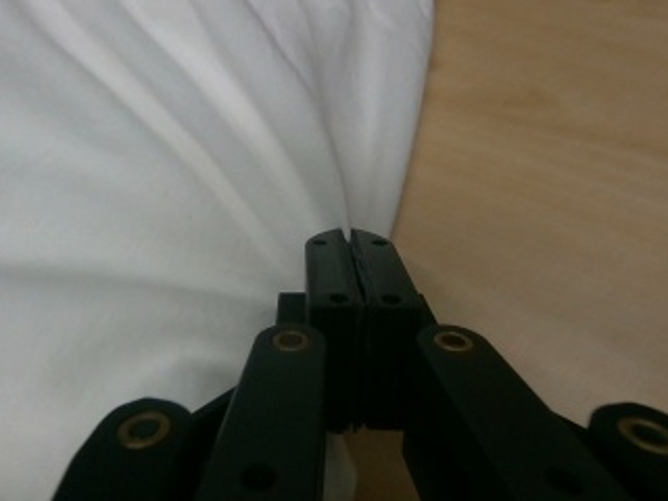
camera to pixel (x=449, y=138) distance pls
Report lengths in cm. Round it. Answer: Pixel (x=449, y=138) sits about 14 centimetres away.
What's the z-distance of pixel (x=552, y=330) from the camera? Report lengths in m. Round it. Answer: Estimated at 0.11 metres.
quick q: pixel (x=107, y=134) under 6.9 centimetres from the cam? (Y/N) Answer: N
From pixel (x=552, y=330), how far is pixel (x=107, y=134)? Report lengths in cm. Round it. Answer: ~13 centimetres
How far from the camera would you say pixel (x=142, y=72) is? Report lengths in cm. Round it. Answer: Roughly 13 centimetres from the viewpoint.
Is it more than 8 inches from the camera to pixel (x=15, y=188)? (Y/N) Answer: N
